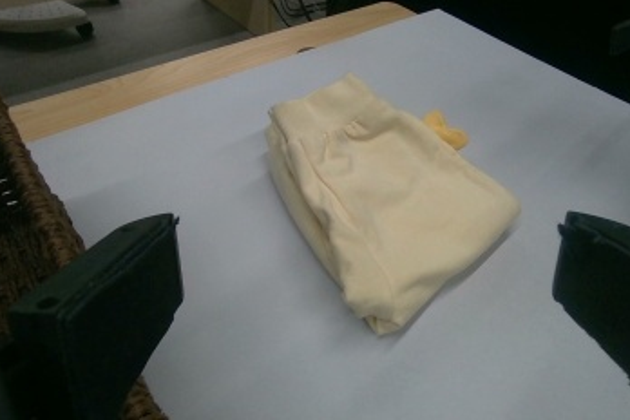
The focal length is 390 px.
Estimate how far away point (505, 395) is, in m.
0.245
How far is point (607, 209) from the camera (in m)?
0.368
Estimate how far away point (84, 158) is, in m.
0.341
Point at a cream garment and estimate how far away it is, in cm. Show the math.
Location: (399, 210)
Endpoints: (283, 103), (455, 275)
Apparent size = sqrt((455 - 283)^2 + (275 - 103)^2) = 243 px
Physical size: about 18.1 cm
Distance from the camera = focal length * physical size / apparent size = 390 * 18.1 / 243 = 29.0 cm
